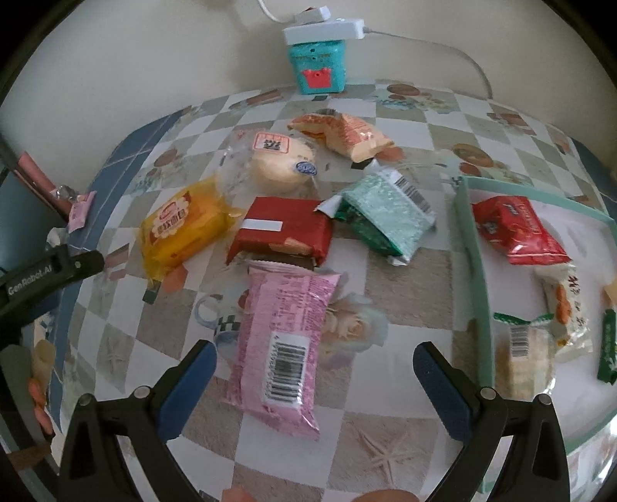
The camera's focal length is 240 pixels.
(1) How far into the scene is the surface at <393, 235>, counting from the camera? A rough figure will do.
Solution: 145 mm
(2) Work out how much farther the surface at <265, 221> lies from the camera than the surface at <236, 375> does. A rough figure will do.
Solution: 50 mm
(3) Tell which is farther away: the surface at <234, 379> or the surface at <349, 290>.
Solution: the surface at <349, 290>
(4) Is the surface at <241, 165> less than 90 mm out from the lens?
Solution: no
(5) how far away is the surface at <359, 238> from the camera in this shot
A rough figure will do.
Solution: 179 mm
(6) how far the surface at <265, 221> from the surface at <234, 379>
A rough figure will do.
Solution: 109 mm
